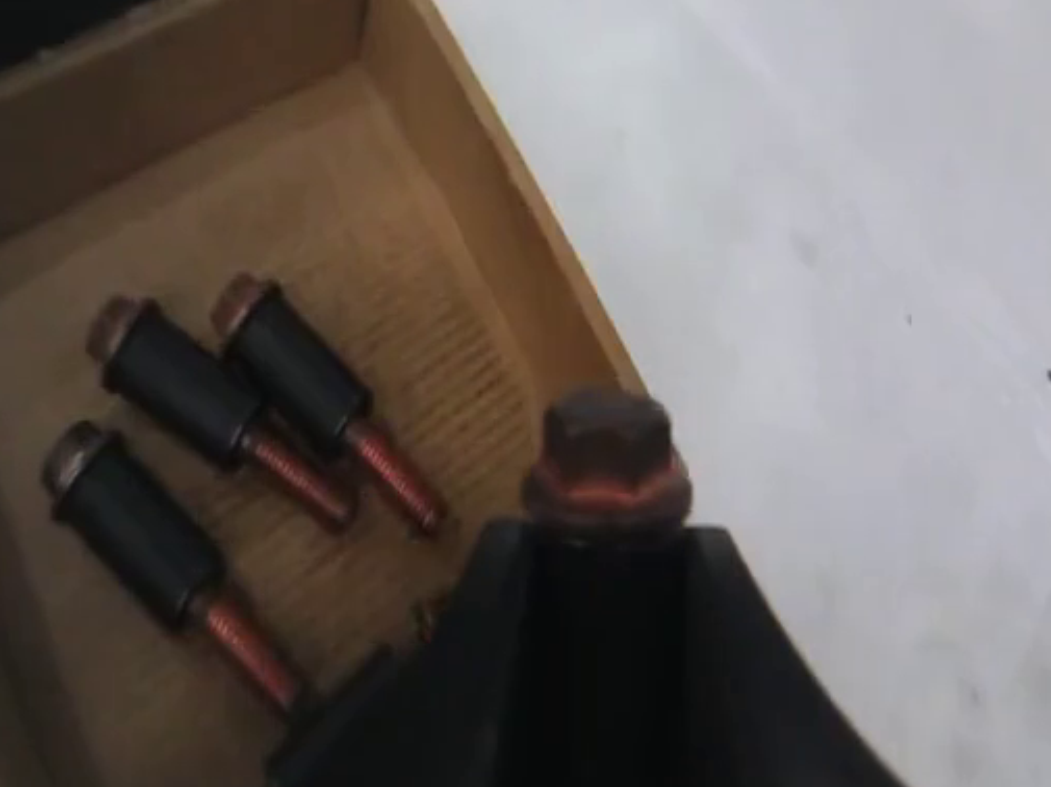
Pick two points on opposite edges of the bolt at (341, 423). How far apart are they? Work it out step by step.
Actual span ≈ 8.4 cm
Opposite edges: (225, 290), (434, 531)
Apparent span = √((434 - 225)² + (531 - 290)²) = 319 px
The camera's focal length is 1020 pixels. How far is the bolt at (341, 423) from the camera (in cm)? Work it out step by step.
Distance from the camera = focal length × actual span / apparent span = 1020 × 8.4 / 319 = 26.9 cm
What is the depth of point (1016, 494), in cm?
33.1
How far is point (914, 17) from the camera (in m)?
0.42
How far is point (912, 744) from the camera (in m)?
0.28
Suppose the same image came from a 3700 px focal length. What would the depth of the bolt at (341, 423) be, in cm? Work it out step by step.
Distance from the camera = focal length × actual span / apparent span = 3700 × 8.4 / 319 = 97.4 cm
